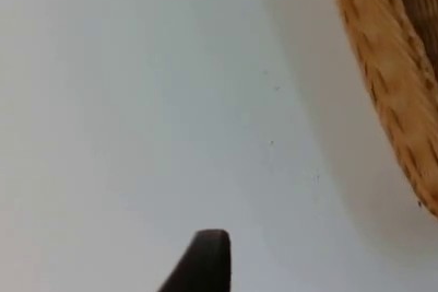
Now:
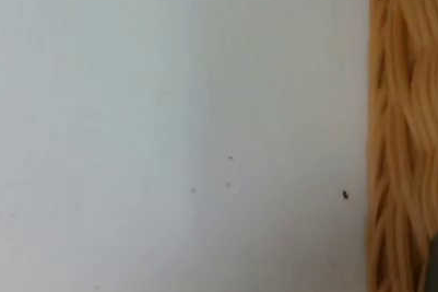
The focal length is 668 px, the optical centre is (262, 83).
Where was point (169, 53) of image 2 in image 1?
[331, 3]
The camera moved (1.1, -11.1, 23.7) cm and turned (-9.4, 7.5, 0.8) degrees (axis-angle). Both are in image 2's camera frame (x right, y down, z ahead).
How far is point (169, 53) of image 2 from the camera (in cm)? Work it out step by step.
In image 1: (331, 3)
Lens distortion: small
Corrected for the turn = (331, 3) rotated by (9.4, -7.5, -0.8) degrees = (242, -111)
Disparity in y = -111 - 53 = -164 px
Pixels from centre = -111 - 83 = -194 px
Depth = (focal length × move down - pixels from centre × move ahead) / disparity = (668 × (-11.1) - (-194) × 23.7) / (-164) = (-7414.8 - (-4597.8)) / (-164) = -2817 / (-164) = 17.2 cm
